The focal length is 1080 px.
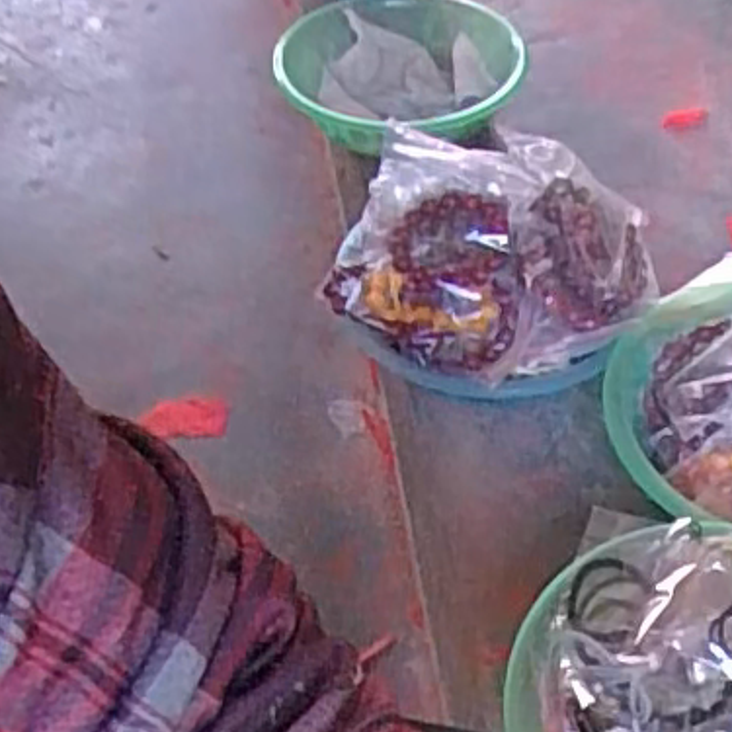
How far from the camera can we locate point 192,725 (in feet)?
0.974

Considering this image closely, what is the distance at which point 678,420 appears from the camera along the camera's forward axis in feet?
2.366

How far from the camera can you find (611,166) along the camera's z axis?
103.2 centimetres

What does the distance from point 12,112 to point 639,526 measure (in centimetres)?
125.7

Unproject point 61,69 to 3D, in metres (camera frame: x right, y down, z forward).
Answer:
(-0.462, -0.451, 1.724)

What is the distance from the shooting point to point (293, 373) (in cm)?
117.3

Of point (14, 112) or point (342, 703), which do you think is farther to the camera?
point (14, 112)

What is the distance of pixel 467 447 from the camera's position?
799mm

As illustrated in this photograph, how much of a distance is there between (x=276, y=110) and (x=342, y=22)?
355 millimetres

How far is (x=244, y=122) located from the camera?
1.511 m

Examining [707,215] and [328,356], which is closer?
[707,215]

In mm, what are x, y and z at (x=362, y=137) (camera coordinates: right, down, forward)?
(-2, -220, 1062)

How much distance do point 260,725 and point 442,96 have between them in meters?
0.860

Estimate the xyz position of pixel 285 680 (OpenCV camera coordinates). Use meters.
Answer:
(-0.023, 0.089, 0.307)

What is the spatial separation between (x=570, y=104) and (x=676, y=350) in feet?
1.281

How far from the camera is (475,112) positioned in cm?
102.1

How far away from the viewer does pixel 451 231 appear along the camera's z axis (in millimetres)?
804

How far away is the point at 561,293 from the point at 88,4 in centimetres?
130.9

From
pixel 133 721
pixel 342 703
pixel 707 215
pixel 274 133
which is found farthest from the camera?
pixel 274 133

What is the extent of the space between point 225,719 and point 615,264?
0.551m

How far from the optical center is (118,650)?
0.278m

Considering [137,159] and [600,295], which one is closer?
[600,295]

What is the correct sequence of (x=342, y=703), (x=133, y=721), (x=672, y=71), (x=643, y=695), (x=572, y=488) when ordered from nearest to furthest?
(x=133, y=721) < (x=342, y=703) < (x=643, y=695) < (x=572, y=488) < (x=672, y=71)
